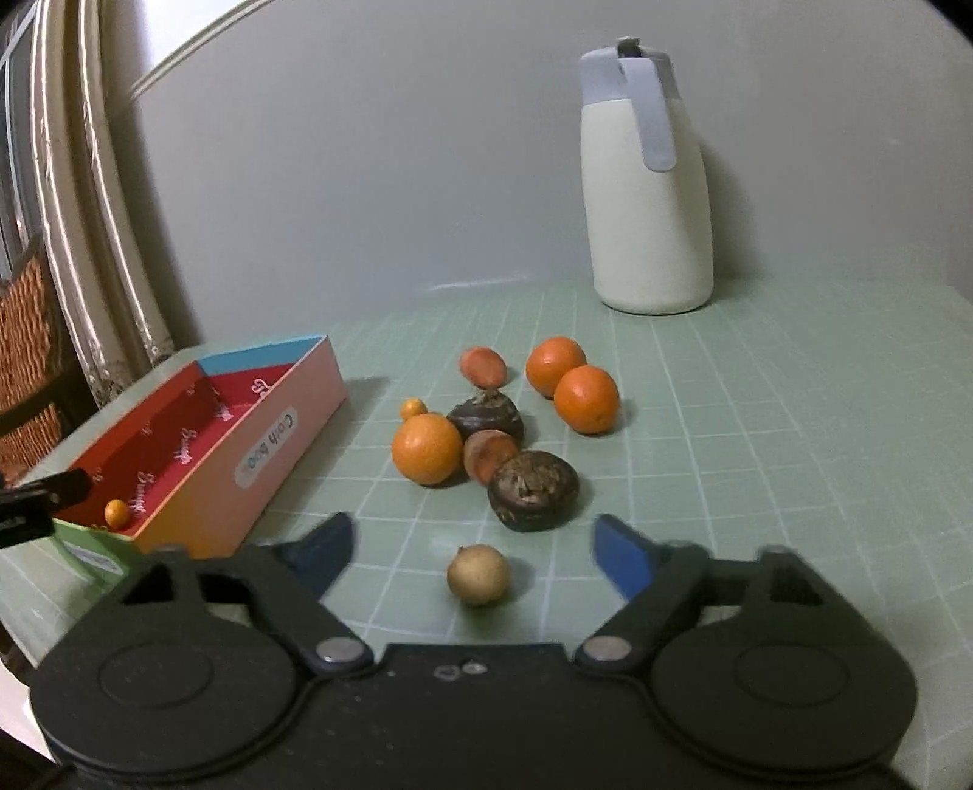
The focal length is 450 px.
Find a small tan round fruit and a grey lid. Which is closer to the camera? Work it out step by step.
Small tan round fruit: pixel (479, 575), depth ~ 16.7 cm
Grey lid: pixel (605, 79), depth ~ 31.0 cm
Comparison: 16.7 < 31.0
Closer to the camera: small tan round fruit
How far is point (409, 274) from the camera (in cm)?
58.9
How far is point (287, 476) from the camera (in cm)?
28.6
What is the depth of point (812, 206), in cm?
39.4
